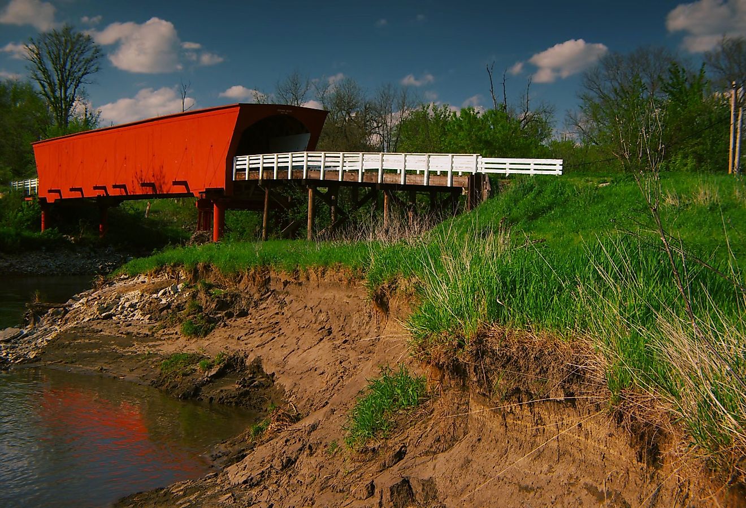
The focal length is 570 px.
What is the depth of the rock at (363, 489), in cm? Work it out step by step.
Opposite edges: (351, 495), (375, 485)
True span ≈ 24.6 cm
Apparent span = √((375 - 351)² + (495 - 485)²) = 26 px
Depth = focal length · true span / apparent span = 570 · 24.6 / 26 = 539.3 cm
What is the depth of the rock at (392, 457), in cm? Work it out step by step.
Opposite edges: (380, 468), (406, 446)
True span ≈ 34.0 cm
Apparent span = √((406 - 380)² + (468 - 446)²) = 34 px
Depth = focal length · true span / apparent span = 570 · 34.0 / 34 = 570.0 cm
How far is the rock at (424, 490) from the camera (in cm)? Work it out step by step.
Opposite edges: (424, 478), (424, 507)
True span ≈ 26.8 cm
Apparent span = 507 - 478 = 29 px
Depth = focal length · true span / apparent span = 570 · 26.8 / 29 = 526.8 cm
